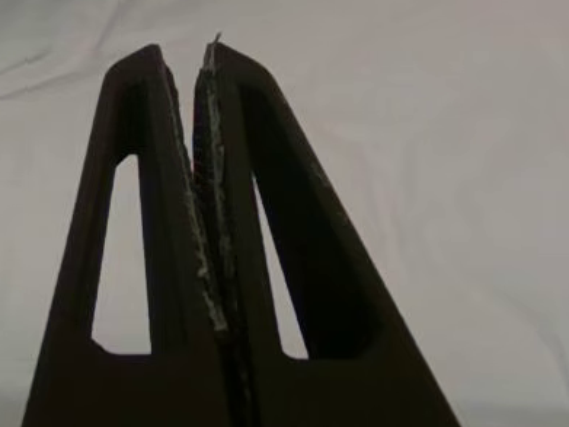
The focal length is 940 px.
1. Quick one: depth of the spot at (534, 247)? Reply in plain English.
Estimated at 45.1 cm.
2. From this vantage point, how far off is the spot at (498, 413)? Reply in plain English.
The camera is 42.2 cm from the spot at (498, 413).
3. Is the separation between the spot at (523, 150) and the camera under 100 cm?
Yes.
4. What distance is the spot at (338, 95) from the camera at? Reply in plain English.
49.8 cm from the camera.
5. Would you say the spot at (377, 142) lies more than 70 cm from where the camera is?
No.
